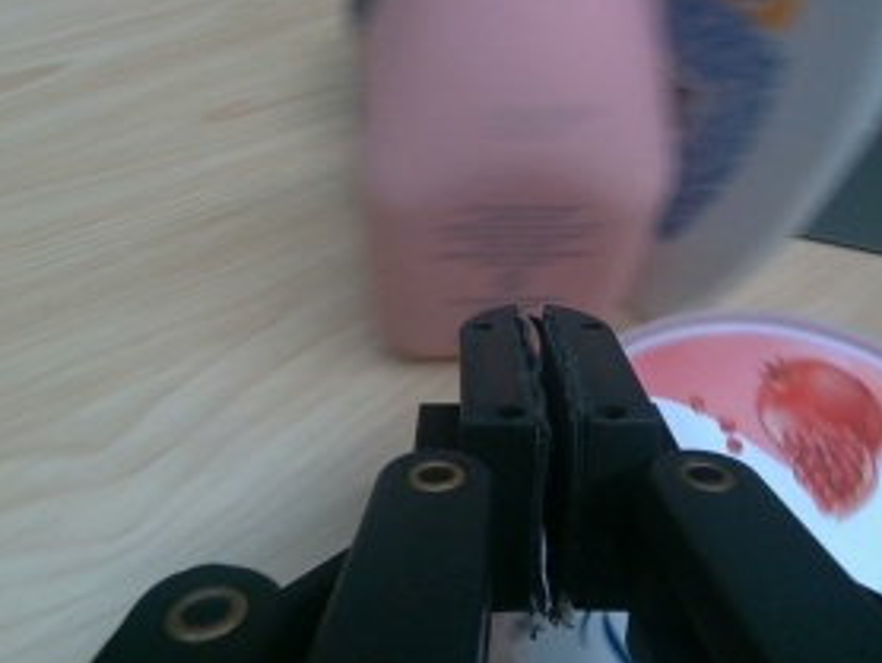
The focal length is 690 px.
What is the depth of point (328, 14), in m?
0.285
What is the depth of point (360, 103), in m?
0.257
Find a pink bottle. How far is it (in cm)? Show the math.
Location: (515, 147)
Opposite edges: (363, 160), (671, 160)
Size in pixels = 671 - 363 = 308 px
True size: about 6.5 cm
Depth = focal length * true size / size in pixels = 690 * 6.5 / 308 = 14.6 cm
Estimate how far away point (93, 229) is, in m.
0.216
